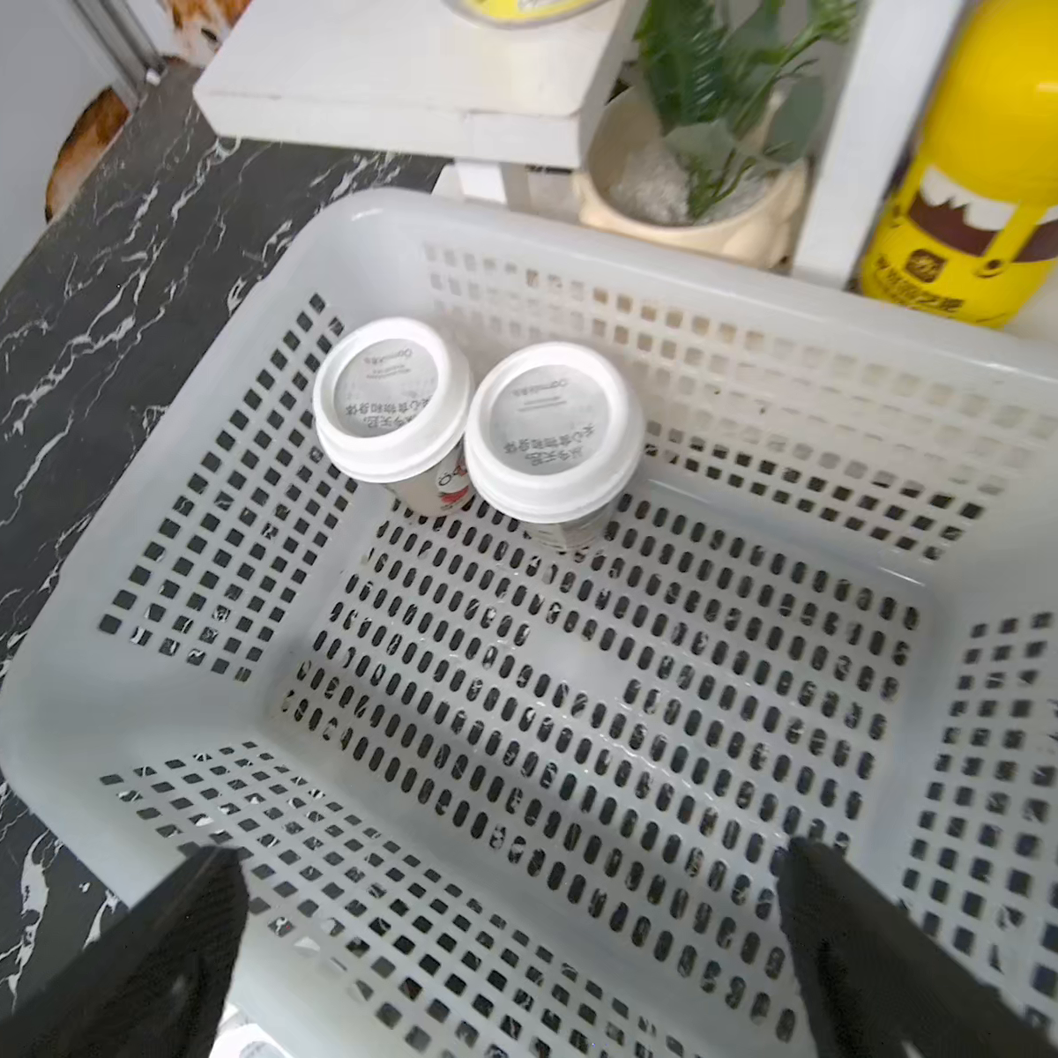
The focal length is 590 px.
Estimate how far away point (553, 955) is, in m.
0.229
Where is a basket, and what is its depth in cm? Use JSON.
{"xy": [918, 626], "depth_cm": 25.4}
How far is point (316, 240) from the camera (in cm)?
26.5
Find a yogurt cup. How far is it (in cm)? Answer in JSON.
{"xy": [394, 383], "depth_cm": 26.3}
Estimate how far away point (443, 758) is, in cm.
27.9
